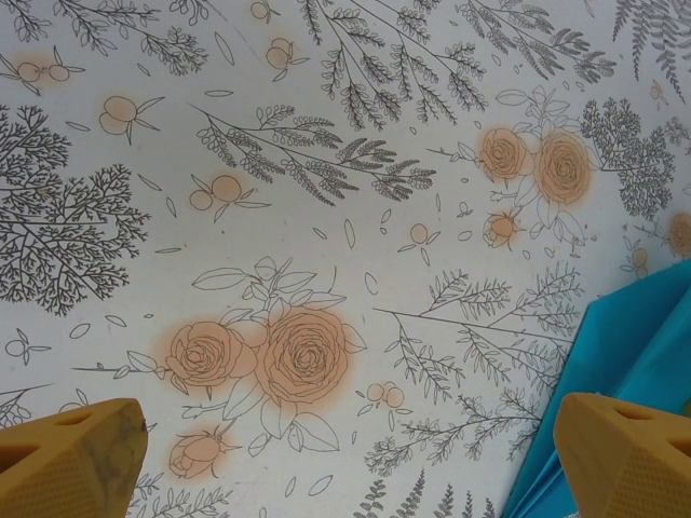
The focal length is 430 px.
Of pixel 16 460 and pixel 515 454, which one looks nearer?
pixel 16 460

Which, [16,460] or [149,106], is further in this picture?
[149,106]

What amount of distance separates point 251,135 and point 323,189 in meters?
0.04

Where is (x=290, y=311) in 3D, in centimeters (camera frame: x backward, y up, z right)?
(-18.2, -2.2, -2.1)

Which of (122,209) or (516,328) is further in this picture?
(516,328)

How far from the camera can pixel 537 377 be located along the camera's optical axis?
0.23 metres

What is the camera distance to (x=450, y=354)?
0.21 m

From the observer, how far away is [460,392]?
210 millimetres

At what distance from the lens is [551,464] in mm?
225

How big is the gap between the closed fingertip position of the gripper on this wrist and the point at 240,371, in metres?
0.09

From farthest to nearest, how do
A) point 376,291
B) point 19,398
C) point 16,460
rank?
point 376,291 > point 19,398 > point 16,460

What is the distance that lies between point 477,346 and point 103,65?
0.671 ft

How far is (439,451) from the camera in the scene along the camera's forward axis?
206 millimetres

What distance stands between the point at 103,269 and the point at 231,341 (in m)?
0.06

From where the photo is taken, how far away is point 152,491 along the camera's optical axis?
163mm

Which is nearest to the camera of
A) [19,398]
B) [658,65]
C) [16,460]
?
[16,460]

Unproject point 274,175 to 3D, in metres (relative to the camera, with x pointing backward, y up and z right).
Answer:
(-0.179, 0.035, -0.028)

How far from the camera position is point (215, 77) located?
0.17m

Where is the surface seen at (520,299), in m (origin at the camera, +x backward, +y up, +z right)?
(-0.224, -0.021, 0.095)

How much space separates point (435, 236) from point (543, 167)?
0.257 ft

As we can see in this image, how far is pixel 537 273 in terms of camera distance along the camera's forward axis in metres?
0.23

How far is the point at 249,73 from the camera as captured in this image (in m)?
0.18

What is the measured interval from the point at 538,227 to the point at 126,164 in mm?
200

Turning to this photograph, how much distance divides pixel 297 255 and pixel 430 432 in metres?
0.11

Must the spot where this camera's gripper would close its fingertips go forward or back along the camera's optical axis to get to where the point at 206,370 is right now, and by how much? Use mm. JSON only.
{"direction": "forward", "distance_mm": 76}

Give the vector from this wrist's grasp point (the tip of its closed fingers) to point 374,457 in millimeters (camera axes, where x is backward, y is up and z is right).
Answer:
(-101, -56, 13)

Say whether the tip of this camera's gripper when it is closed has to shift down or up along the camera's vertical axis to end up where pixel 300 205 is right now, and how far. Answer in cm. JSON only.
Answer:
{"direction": "up", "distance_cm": 5.8}
